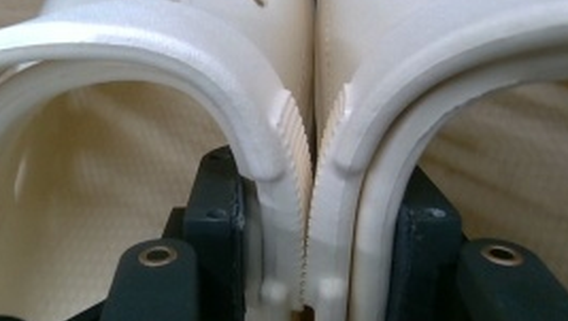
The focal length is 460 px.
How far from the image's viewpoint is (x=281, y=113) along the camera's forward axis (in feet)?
0.279

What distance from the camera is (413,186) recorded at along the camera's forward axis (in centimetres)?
8.4

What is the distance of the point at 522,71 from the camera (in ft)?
0.238

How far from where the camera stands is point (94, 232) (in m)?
0.186

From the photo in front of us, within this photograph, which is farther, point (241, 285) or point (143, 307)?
point (241, 285)

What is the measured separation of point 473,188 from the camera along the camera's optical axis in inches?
6.78

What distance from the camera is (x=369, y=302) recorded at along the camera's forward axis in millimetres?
83

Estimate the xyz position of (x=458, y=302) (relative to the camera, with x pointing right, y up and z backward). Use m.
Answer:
(0.026, -0.021, -0.071)

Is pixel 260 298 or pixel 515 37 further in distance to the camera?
pixel 260 298

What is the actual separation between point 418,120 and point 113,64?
54 mm

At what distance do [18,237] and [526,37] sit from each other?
0.157m

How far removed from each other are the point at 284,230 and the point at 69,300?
0.417ft

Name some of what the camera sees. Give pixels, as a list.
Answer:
- clogs (309, 147)

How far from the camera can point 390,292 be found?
8.2 centimetres

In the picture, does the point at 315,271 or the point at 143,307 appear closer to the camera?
the point at 143,307

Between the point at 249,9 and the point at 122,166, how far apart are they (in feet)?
0.324

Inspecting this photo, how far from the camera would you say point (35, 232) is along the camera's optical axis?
16.4 cm

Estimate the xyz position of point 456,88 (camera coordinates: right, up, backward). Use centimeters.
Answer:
(2.7, 1.1, -7.3)
